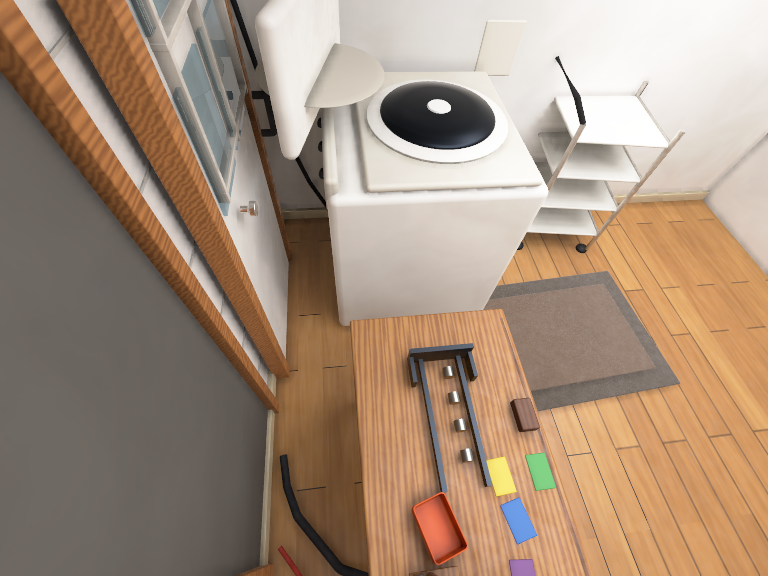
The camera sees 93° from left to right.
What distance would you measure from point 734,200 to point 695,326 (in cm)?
117.8

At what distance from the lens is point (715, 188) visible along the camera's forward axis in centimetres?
277.8

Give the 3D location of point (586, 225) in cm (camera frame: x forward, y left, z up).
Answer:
(240.2, -134.6, 41.6)

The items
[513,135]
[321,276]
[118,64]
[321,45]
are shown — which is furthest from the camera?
[321,276]

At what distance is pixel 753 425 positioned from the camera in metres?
1.901

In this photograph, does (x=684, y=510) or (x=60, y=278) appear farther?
(x=684, y=510)

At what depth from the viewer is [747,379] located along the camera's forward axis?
6.708ft

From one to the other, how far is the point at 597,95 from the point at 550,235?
2.929 feet

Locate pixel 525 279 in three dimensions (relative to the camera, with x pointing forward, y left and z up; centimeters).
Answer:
(235.0, -92.0, 5.5)

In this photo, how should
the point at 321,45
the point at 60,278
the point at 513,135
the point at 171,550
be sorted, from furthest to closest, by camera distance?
the point at 513,135, the point at 321,45, the point at 171,550, the point at 60,278

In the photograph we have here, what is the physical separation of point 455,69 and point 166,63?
151.1cm

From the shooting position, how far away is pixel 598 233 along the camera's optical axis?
92.40 inches

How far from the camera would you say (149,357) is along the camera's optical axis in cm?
73.4

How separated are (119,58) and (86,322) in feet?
1.444

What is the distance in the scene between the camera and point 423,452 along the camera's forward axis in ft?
3.338

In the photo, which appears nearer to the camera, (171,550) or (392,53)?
(171,550)

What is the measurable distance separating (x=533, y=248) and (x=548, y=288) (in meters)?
0.345

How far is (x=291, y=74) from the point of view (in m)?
1.031

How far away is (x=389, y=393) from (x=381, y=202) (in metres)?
0.665

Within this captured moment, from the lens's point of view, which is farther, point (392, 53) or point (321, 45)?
point (392, 53)

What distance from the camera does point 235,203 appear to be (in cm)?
120.4

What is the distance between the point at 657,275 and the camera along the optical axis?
2.428 m

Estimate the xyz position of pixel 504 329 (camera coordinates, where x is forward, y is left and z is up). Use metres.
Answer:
(1.249, -0.417, -0.143)
